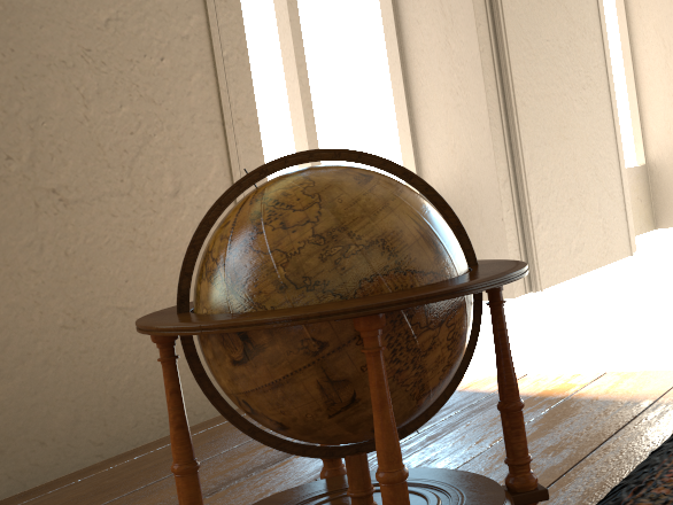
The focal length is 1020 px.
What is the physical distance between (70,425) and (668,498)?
10.9 ft

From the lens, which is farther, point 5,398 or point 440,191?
point 440,191

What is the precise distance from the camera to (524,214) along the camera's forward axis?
1092 centimetres

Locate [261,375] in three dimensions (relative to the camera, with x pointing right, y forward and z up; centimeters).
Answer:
(-22, 299, -36)

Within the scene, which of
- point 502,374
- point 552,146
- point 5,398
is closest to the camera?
point 502,374

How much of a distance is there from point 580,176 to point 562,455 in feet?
26.8

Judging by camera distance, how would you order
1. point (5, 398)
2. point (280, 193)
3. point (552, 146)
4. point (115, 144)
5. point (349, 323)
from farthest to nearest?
point (552, 146), point (115, 144), point (5, 398), point (280, 193), point (349, 323)

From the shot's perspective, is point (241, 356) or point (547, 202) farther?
point (547, 202)

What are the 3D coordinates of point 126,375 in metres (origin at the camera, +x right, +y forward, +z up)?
(-1.24, 6.02, -0.73)

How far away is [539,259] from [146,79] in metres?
5.84

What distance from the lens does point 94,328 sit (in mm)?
5852

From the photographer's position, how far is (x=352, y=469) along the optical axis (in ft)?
11.0

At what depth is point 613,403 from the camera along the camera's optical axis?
5.37 meters

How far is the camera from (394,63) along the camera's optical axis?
11021 millimetres

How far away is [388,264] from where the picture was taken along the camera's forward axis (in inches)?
116

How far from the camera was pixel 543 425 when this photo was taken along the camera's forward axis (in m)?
5.13

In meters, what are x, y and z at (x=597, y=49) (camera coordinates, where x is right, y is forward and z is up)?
(3.38, 13.17, 2.62)

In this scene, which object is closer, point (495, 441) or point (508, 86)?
point (495, 441)

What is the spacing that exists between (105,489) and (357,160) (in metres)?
2.65

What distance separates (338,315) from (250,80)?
4.92m

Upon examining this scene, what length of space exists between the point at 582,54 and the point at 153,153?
7.84 meters

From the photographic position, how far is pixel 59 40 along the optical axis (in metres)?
5.83

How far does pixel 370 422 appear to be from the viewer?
3.07 metres
